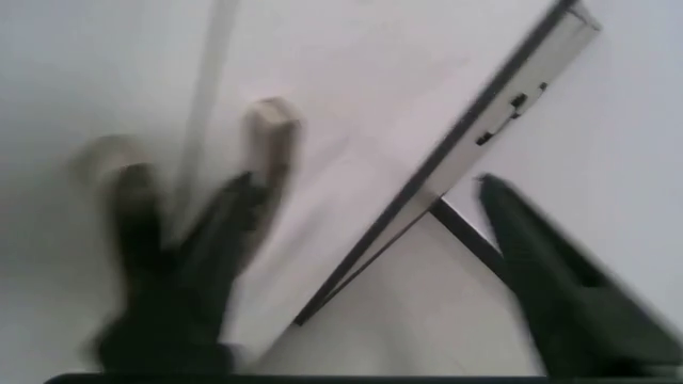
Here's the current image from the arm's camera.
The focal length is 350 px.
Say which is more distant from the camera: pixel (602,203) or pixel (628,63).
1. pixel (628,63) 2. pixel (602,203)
2.
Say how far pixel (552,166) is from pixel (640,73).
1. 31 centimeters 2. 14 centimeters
1.
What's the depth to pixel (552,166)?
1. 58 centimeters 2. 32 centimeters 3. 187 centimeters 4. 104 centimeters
4.
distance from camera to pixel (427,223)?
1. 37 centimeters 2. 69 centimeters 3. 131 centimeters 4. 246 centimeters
3.
